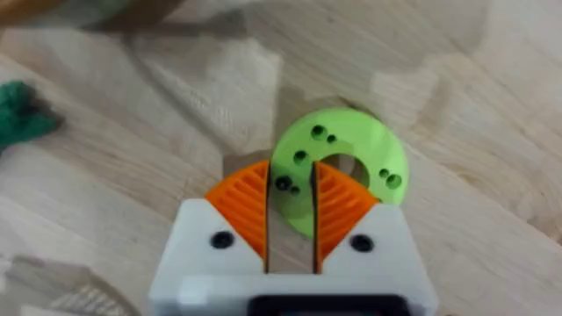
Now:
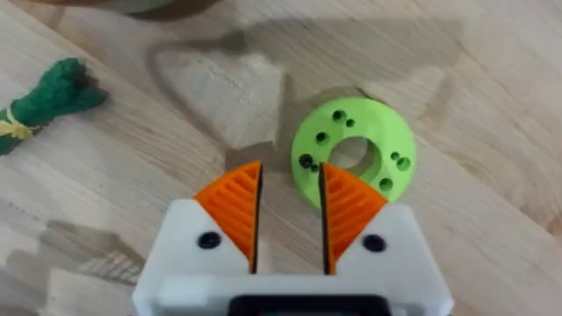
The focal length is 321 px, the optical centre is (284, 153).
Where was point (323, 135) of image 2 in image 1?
[302, 154]
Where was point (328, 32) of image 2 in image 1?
[304, 37]
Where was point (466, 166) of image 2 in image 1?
[467, 177]
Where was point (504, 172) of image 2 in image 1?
[509, 182]
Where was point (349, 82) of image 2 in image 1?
[330, 92]
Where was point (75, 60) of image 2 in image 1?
[20, 81]
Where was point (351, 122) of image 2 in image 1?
[333, 138]
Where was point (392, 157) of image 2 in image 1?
[381, 175]
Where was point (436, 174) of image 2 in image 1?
[434, 187]
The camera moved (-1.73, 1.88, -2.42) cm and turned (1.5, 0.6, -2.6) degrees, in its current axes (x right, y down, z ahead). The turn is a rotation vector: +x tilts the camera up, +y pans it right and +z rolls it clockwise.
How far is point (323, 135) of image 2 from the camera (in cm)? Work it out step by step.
In image 1: (302, 154)
Lens distortion: small
Without the rotation = (302, 154) rotated by (-1.5, -0.6, 2.6) degrees = (298, 163)
Shift in y = 163 − 135 = 28 px
Pixels from centre = 163 − 153 = 10 px
Depth = (focal length × move down − pixels from centre × move ahead) ÷ shift = (321 × 1.88 − 10 × (-2.42)) ÷ 28 = (603.48 − (-24.2)) ÷ 28 = 627.68 ÷ 28 = 22.4 cm
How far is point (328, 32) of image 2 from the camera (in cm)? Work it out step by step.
In image 1: (304, 37)
Lens distortion: small
Without the rotation = (304, 37) rotated by (-1.5, -0.6, 2.6) degrees = (305, 47)
Shift in x = 305 − 328 = -23 px
Pixels from centre = 305 − 284 = 21 px
Depth = (focal length × move right − pixels from centre × move ahead) ÷ shift = (321 × (-1.73) − 21 × (-2.42)) ÷ (-23) = (-555.33 − (-50.82)) ÷ (-23) = -504.51 ÷ (-23) = 21.9 cm
